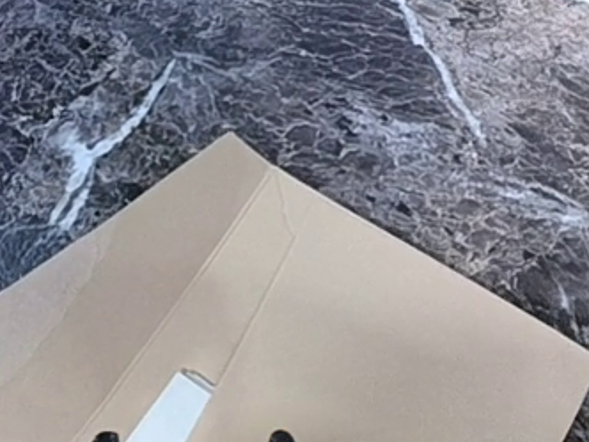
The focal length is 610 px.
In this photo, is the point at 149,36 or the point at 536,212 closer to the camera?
the point at 536,212

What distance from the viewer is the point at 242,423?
5.97 inches

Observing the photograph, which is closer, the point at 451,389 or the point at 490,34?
the point at 451,389

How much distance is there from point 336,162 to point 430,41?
0.06m

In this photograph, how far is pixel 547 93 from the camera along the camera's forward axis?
0.614ft

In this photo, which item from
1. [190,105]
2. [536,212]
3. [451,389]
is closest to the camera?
[451,389]

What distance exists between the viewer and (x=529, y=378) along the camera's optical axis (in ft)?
0.50

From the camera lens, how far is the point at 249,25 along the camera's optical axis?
0.21 meters

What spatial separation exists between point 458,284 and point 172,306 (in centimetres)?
7.9

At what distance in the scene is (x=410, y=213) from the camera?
175 millimetres

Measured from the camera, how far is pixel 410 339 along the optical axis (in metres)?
0.16

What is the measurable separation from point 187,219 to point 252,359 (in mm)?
46

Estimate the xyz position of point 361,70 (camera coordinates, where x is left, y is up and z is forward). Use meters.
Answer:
(-0.023, 0.049, 0.195)

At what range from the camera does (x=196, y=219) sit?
17.6cm

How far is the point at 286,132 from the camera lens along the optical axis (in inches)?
7.41

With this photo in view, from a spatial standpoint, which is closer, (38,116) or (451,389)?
(451,389)

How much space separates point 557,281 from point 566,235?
0.01 metres

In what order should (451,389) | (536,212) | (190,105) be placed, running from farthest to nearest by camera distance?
(190,105) → (536,212) → (451,389)

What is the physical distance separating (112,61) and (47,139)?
37mm

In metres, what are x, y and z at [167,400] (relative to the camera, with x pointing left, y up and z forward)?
(0.032, -0.048, 0.154)

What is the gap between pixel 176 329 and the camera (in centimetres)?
16.2

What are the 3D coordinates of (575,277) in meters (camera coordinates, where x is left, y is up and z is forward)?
(-0.082, -0.018, 0.164)

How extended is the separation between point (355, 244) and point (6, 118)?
0.13 meters
